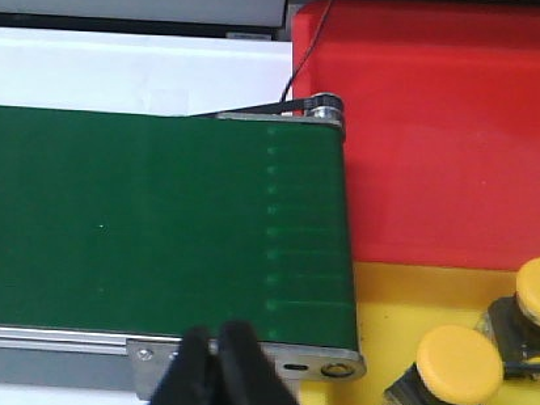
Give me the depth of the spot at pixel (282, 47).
Depth: 55.8 cm.
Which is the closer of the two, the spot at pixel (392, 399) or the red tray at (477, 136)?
The closer one is the spot at pixel (392, 399).
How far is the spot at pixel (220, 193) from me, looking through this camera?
I'd estimate 36.4 cm.
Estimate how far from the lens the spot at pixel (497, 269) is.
About 38.8 cm from the camera.
